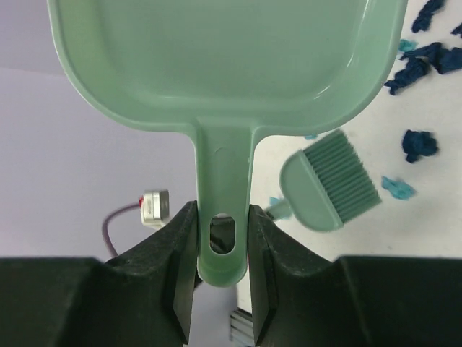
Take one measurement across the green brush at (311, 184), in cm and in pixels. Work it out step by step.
Actual span ~ 11.7 cm
Edge pixels: (294, 153), (337, 229)
Span in pixels = sqrt((337 - 294)**2 + (229 - 153)**2) = 87 px
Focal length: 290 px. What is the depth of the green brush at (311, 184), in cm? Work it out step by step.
Distance = focal length * actual span / span in pixels = 290 * 11.7 / 87 = 39.0 cm
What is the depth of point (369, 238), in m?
0.525
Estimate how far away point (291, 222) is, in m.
0.708
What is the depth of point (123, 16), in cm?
12.8
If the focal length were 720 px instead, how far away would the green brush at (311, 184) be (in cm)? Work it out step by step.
Distance = focal length * actual span / span in pixels = 720 * 11.7 / 87 = 96.8 cm
